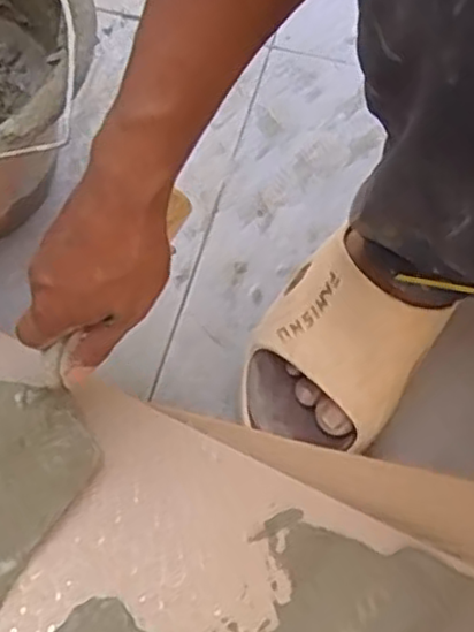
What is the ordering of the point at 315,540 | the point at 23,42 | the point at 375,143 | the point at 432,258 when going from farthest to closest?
the point at 375,143
the point at 23,42
the point at 315,540
the point at 432,258

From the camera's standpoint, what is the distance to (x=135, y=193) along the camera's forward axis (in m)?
0.395

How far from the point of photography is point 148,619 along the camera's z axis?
46.9 centimetres

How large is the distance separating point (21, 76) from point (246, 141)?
0.188 metres

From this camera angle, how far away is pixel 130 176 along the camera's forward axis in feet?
1.288

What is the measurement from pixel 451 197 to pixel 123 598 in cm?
30.1

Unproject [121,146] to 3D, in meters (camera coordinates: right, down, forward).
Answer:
(-0.059, -0.087, 0.389)

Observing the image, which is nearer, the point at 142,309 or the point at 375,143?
the point at 142,309

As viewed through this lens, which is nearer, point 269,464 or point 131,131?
point 131,131

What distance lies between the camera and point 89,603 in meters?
0.474

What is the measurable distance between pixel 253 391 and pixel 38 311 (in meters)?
0.156

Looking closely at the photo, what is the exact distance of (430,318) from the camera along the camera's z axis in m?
0.495

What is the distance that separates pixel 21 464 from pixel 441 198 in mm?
302

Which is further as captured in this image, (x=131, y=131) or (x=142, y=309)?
(x=142, y=309)

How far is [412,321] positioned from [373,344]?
0.030 meters

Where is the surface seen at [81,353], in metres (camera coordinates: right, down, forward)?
(-0.089, 0.021, 0.453)

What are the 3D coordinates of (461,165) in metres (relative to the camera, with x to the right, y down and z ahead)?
(0.105, -0.070, 0.346)

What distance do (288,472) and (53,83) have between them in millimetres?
286

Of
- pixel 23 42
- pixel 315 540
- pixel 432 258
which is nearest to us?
pixel 432 258

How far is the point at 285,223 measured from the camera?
24.02 inches

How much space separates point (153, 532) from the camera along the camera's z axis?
488 mm

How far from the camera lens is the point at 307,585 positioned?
474 mm

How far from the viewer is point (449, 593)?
0.467 meters
